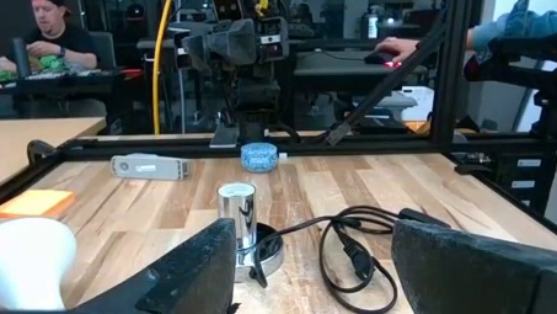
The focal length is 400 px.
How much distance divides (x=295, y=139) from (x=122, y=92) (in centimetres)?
205.7

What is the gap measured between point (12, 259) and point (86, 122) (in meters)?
0.866

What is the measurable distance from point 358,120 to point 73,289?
54.4 centimetres

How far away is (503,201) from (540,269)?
0.560 meters

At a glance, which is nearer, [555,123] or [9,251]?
[9,251]

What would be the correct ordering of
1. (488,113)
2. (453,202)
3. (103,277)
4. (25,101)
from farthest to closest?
1. (25,101)
2. (488,113)
3. (453,202)
4. (103,277)

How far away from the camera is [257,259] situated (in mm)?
383

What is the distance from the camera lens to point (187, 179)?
2.110 feet

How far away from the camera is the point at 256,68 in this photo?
2.251 ft

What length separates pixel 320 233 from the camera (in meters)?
0.473

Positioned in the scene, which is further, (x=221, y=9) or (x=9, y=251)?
(x=221, y=9)

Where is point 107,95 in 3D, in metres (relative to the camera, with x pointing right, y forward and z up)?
(-1.071, 2.463, 0.384)

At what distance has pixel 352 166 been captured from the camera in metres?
0.691

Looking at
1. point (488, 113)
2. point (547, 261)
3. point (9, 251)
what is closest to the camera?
point (547, 261)

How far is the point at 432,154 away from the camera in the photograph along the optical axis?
750 millimetres

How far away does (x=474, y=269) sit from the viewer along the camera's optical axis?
0.251 feet

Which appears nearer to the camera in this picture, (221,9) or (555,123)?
(221,9)

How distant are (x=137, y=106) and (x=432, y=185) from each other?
2.331 m

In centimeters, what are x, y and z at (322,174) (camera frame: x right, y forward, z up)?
(7.2, 66.0, -2.9)

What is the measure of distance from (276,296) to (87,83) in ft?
7.255

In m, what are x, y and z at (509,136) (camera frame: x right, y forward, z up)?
(0.460, 0.804, 0.041)

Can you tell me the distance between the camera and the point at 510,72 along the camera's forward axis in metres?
0.764

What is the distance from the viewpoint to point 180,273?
0.070 m
